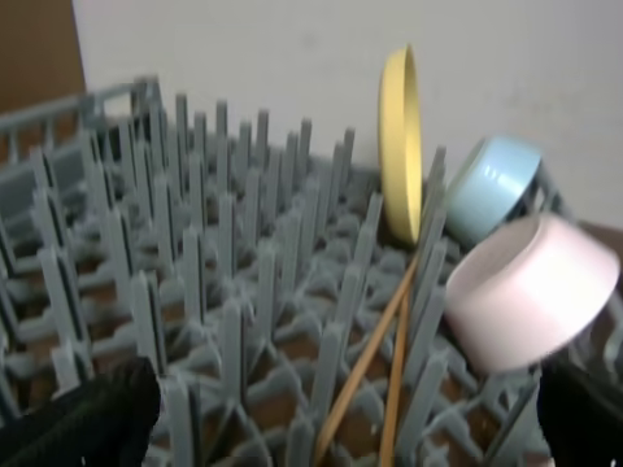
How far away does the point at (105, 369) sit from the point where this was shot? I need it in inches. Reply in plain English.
The depth of the point at (105, 369) is 11.1 inches.
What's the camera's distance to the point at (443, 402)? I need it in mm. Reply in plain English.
From the viewpoint of this photo, the point at (443, 402) is 262 millimeters away.
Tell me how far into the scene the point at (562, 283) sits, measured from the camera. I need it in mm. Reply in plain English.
The camera sees the point at (562, 283) at a depth of 228 millimeters.
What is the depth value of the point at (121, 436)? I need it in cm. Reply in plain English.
The distance from the camera to the point at (121, 436) is 8.5 centimeters.
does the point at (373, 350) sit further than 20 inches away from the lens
No
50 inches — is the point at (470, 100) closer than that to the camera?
Yes
